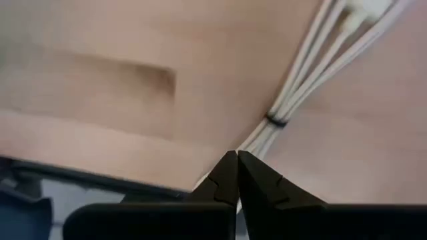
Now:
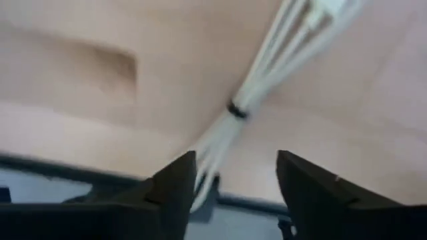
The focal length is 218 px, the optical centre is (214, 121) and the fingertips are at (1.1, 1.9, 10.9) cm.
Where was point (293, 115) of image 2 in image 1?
[330, 119]
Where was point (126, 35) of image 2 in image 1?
[166, 53]
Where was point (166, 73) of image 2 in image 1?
[202, 86]
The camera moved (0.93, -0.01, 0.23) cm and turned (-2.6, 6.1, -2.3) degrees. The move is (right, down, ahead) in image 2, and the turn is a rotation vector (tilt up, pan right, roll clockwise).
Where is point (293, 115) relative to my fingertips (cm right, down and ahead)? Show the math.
Match in image 1: (330, 119)
Lens distortion: small, but the point shifts too little to triangulate reliably
Depth by eye ≈ 16.8 cm
Right of the camera = (x − centre x) × depth / focal length = (293 − 214) × 16.8 / 218 = 6.1 cm
Down from the camera = (y − centre y) × depth / focal length = (115 − 121) × 16.8 / 218 = -0.5 cm
From the fingertips = (right, down, depth) − fingertips = (6.1, -0.5, 16.8) − (1.1, 1.9, 10.9) = (5.0, -2.4, 5.9) cm
Between the fingers? no
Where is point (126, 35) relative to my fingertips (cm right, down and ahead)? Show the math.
Match in image 1: (166, 53)
Lens distortion: small
With the camera's turn undone = (166, 53) rotated by (2.6, -6.1, 2.3) degrees = (143, 37)
Disparity in x = 143 − 126 = 17 px
Pixels from centre = 143 − 214 = -71 px
Depth = (focal length × move right − pixels from centre × move ahead) / disparity = (218 × 0.93 − (-71) × 0.23) / 17 = (202.74 − (-16.33)) / 17 = 219.07 / 17 = 12.9 cm
Right of the camera = (x − centre x) × depth / focal length = (126 − 214) × 12.9 / 218 = -5.2 cm
Down from the camera = (y − centre y) × depth / focal length = (35 − 121) × 12.9 / 218 = -5.1 cm
From the fingertips = (right, down, depth) − fingertips = (-5.2, -5.1, 12.9) − (1.1, 1.9, 10.9) = (-6.3, -7.0, 2.0) cm
Between the fingers? no
